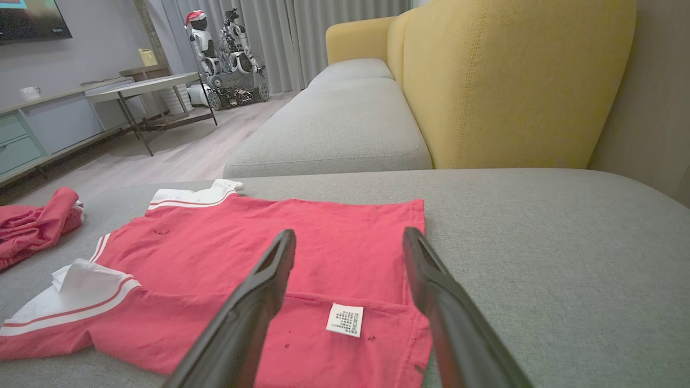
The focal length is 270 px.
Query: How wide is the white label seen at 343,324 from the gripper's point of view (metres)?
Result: 0.026
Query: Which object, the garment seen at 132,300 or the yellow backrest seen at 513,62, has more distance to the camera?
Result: yellow backrest
